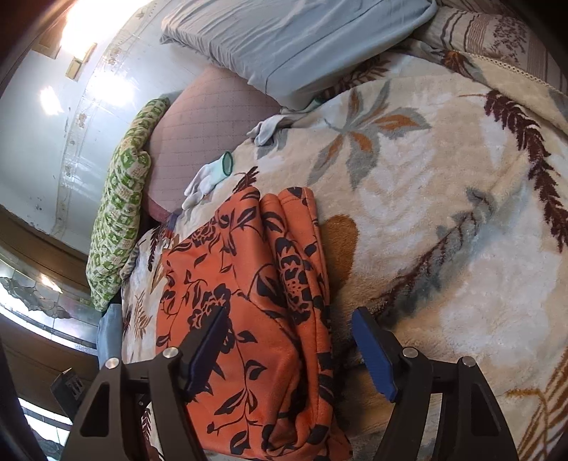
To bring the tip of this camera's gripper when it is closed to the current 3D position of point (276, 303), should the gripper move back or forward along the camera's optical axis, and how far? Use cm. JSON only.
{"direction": "forward", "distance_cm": 2.1}

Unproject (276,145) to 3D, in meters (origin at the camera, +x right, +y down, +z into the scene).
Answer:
(-0.019, -0.173, 0.331)

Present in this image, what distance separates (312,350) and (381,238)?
0.105m

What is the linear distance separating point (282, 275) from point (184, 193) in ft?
1.379

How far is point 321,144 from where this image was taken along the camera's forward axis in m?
0.260

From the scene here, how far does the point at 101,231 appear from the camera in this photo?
0.484 meters

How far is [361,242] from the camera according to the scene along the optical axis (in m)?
0.181

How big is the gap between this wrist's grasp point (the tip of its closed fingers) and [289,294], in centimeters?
2.5

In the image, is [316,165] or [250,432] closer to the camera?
[250,432]

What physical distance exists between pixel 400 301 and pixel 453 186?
10.5 cm

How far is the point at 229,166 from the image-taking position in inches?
16.26

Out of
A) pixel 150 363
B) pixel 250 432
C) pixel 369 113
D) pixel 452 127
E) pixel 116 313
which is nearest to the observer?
pixel 150 363

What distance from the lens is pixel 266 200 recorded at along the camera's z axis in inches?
8.25

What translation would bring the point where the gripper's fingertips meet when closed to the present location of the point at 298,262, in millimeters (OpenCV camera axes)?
(6, -27, 32)

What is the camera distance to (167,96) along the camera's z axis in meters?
0.523

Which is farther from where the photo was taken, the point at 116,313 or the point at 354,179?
the point at 116,313

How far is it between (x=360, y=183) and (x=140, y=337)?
0.559 m

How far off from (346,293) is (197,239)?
190 mm

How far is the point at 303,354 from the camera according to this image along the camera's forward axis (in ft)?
0.410

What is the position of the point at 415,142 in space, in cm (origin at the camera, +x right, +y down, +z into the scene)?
(12.7, -10.7, 17.0)

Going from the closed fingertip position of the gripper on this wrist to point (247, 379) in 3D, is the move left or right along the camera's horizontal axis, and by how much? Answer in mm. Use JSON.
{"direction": "left", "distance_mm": 33}

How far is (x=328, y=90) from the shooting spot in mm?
255

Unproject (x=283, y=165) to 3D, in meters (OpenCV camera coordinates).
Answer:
(-0.007, -0.121, 0.295)

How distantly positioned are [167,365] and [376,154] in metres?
0.239

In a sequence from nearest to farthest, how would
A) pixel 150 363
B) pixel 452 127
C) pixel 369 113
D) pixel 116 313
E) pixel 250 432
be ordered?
pixel 150 363 < pixel 250 432 < pixel 452 127 < pixel 369 113 < pixel 116 313

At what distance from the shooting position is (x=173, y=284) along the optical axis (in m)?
0.267
